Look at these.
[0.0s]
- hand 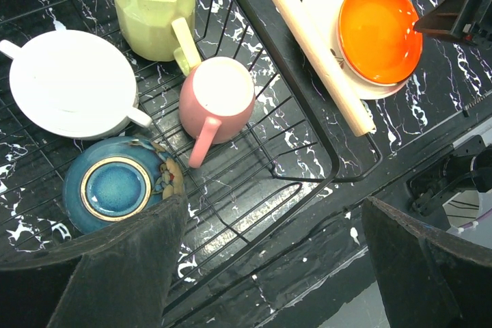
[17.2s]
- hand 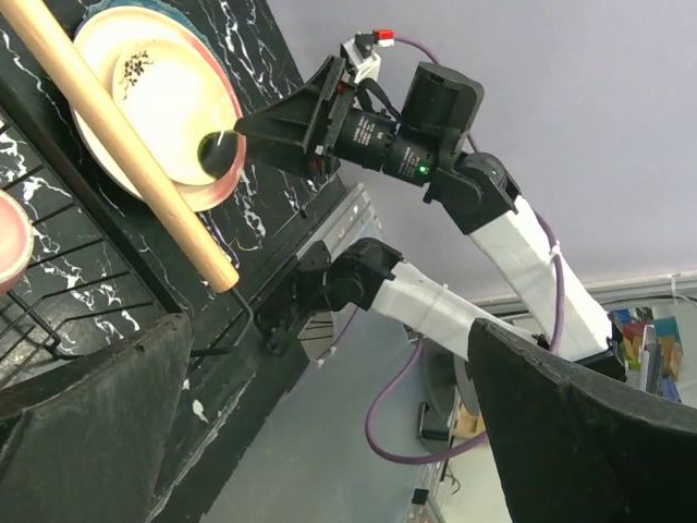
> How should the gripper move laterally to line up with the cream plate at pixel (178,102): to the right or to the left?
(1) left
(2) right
(1) left
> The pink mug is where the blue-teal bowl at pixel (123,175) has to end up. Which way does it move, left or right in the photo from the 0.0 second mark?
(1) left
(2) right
(2) right
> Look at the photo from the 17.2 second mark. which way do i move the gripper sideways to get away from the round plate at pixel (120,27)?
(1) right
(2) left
(1) right
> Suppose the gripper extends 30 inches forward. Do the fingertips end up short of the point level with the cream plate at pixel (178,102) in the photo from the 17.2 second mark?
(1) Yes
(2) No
(2) No
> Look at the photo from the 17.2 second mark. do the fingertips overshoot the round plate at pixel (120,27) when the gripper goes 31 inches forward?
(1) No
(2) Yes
(2) Yes
